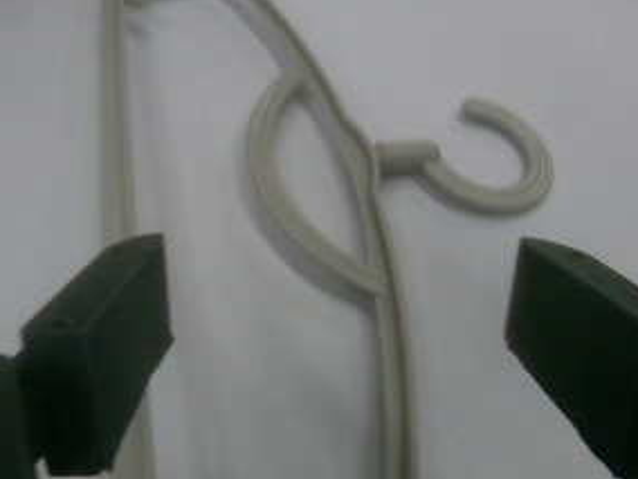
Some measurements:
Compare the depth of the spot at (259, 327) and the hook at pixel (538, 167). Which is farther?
the hook at pixel (538, 167)
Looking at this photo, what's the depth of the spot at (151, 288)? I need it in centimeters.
around 8.7 centimeters
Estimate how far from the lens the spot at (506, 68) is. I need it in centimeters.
around 26.1 centimeters
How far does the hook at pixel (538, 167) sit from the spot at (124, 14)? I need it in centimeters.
around 21.7 centimeters
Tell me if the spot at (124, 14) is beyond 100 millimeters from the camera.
yes
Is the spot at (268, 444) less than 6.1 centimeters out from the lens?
no
